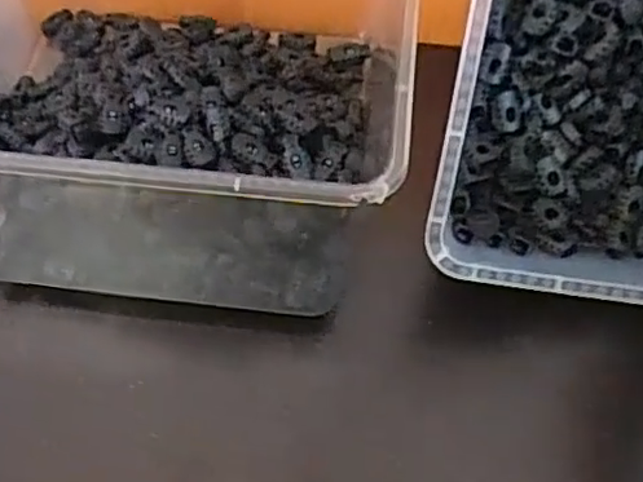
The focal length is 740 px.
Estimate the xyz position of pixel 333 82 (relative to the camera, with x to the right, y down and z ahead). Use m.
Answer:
(0.004, -0.107, 0.556)

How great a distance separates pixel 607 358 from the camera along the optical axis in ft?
1.663

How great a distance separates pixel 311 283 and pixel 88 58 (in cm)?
26.1

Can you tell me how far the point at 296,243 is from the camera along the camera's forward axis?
437mm

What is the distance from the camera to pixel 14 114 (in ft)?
1.750

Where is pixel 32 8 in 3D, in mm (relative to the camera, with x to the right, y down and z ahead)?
(-238, -184, 622)

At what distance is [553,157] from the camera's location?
450mm

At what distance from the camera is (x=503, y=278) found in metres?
0.415

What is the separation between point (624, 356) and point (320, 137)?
0.802 ft

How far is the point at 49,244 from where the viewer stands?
45.0 cm

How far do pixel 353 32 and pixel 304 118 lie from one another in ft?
0.550

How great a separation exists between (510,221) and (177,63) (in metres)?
0.237

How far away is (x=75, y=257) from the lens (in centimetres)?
44.6

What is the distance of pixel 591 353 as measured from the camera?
1.676 ft

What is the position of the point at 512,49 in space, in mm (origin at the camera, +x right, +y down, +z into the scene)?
(101, -100, 447)

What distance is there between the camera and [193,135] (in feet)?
1.499
